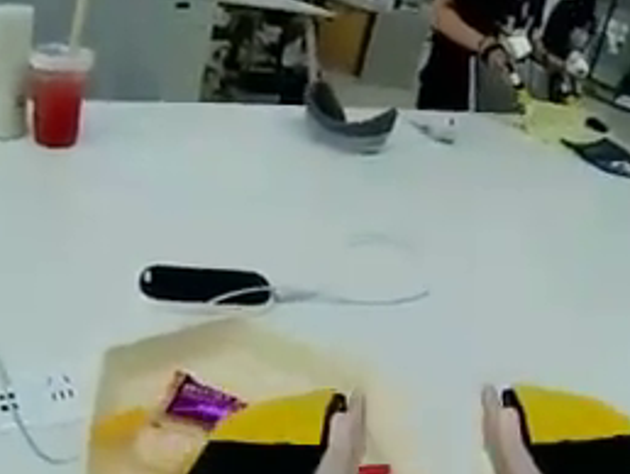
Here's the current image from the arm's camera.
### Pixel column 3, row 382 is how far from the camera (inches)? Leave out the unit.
12.4

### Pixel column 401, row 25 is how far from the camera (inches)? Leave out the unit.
176.8

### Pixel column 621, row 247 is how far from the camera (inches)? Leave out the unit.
29.1

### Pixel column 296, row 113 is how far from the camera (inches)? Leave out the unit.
39.2

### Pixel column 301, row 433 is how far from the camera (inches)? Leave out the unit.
3.9

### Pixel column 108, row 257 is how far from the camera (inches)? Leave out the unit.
18.6

